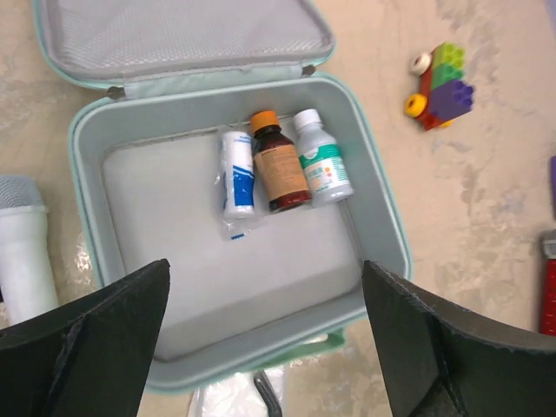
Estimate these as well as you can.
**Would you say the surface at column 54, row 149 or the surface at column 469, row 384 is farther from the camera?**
The surface at column 54, row 149

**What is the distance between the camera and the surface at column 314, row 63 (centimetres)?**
Approx. 31.1 centimetres

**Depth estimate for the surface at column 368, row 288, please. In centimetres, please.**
Approx. 13.7 centimetres

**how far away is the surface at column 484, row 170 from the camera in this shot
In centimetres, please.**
Approx. 48.1 centimetres

